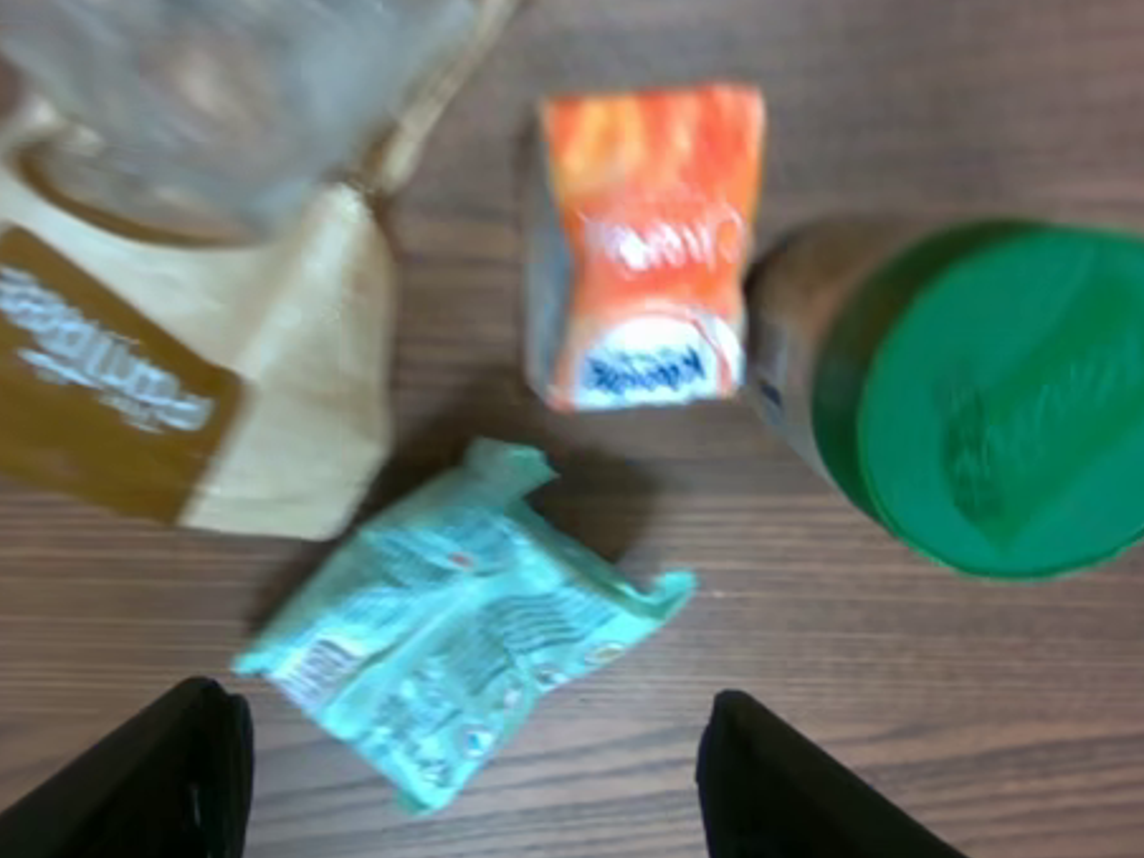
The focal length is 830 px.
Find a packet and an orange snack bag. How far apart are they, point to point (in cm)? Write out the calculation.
Packet: at (459, 611), depth ≈ 23.2 cm
Orange snack bag: at (646, 180), depth ≈ 18.7 cm
Offset across the image ≈ 11.6 cm
Depth offset = 23.2 − 18.7 = 4.5 cm
Straight-line distance = √(offset across the image² + depth offset²) = √(11.6² + 4.5²) = 12.4 cm
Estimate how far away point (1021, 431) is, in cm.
14.6
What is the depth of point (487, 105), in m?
0.21
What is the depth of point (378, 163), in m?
0.19
